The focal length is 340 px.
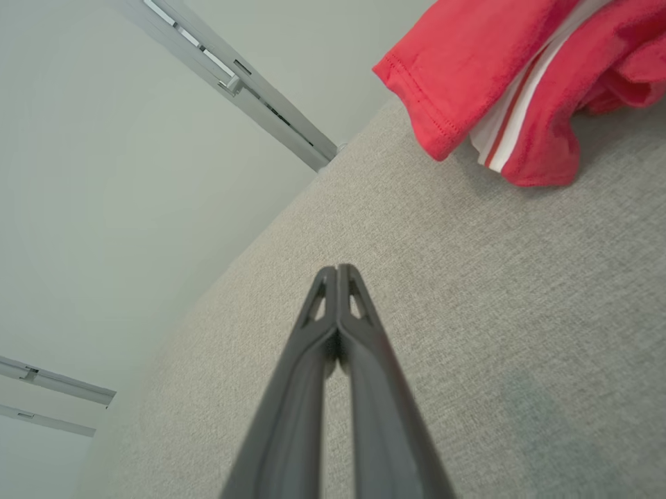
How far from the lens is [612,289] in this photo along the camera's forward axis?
132 mm

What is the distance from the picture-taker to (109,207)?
0.728 m

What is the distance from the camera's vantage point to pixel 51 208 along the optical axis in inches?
27.78

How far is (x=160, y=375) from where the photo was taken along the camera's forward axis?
45.2 centimetres

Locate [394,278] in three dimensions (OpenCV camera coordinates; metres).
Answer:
(0.038, 0.018, 0.215)

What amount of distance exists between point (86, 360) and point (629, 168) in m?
1.230

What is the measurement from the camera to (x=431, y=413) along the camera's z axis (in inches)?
6.25

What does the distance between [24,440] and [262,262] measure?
0.961 m

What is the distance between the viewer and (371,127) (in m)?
0.379

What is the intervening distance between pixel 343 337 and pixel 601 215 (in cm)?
13.8

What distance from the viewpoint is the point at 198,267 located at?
33.63 inches

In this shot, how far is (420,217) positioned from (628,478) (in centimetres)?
15.7

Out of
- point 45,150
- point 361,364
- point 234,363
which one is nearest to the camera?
point 361,364

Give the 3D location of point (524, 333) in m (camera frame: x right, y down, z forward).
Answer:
(0.082, 0.036, 0.147)

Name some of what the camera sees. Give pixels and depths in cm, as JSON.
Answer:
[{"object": "garment", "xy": [472, 75], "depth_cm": 16.7}]

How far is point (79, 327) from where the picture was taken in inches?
35.19

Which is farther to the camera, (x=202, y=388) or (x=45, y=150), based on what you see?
(x=45, y=150)

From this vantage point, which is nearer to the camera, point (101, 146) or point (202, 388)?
point (202, 388)
